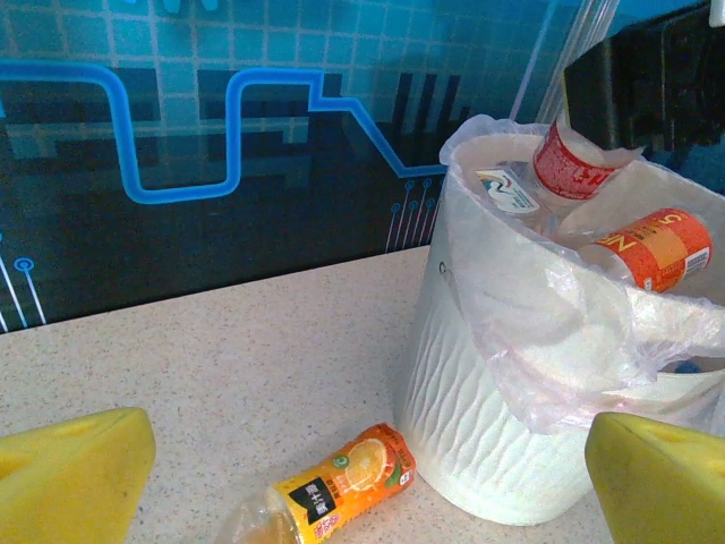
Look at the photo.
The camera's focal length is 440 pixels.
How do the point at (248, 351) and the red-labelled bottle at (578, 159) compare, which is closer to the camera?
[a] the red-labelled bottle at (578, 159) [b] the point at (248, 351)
a
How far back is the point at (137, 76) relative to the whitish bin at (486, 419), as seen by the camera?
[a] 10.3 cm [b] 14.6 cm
a
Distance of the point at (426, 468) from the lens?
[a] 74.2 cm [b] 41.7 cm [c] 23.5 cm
b
